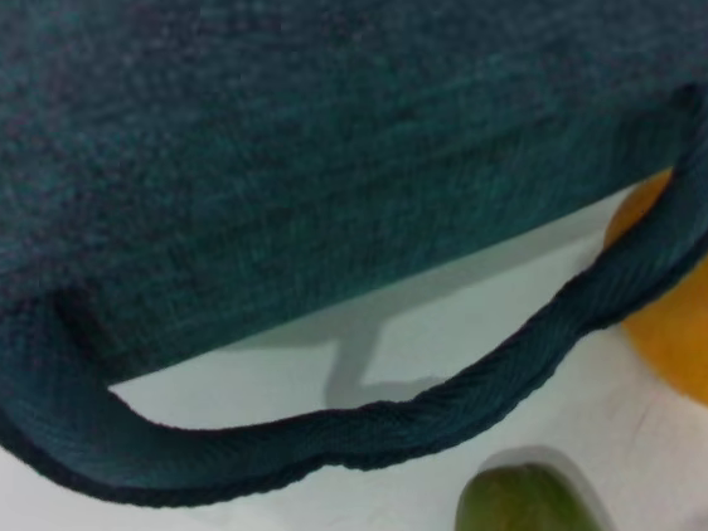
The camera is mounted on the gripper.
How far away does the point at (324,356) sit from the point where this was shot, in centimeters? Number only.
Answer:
21.9
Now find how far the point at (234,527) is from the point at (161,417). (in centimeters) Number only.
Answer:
3.7
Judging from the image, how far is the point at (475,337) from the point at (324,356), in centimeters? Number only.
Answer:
4.4
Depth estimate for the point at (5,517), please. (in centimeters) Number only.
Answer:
21.0
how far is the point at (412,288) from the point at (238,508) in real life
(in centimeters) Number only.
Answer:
7.8
